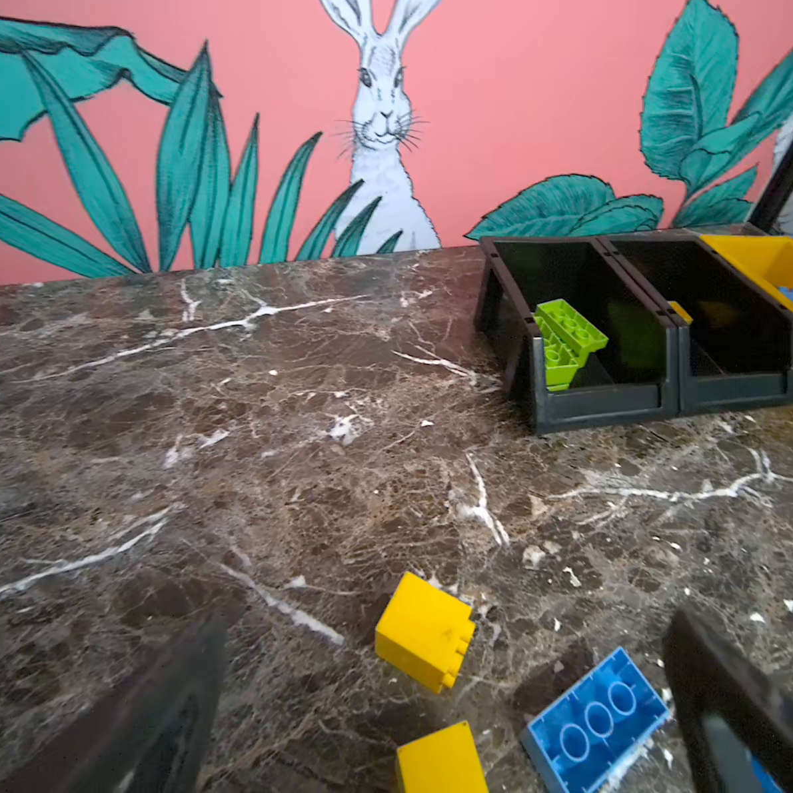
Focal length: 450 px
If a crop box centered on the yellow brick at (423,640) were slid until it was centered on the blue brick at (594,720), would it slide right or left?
right
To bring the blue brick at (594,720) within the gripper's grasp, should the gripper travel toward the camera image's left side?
no
